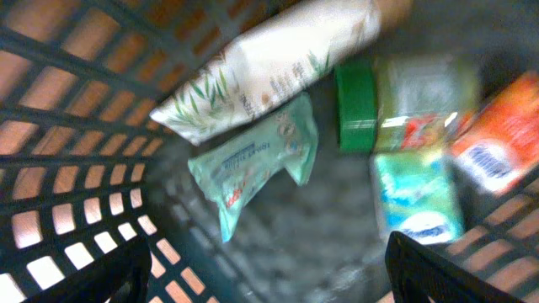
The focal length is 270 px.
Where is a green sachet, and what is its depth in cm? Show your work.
Location: (232, 169)
Edge pixels: (209, 200), (317, 136)
Span in pixels = √((317 − 209)² + (200 − 136)²) = 126 px
Real span ≈ 10.5 cm
Distance = focal length × real span ÷ span in pixels = 270 × 10.5 ÷ 126 = 22.5 cm
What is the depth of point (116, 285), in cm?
7.6
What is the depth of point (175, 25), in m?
0.157
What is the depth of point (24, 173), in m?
0.163
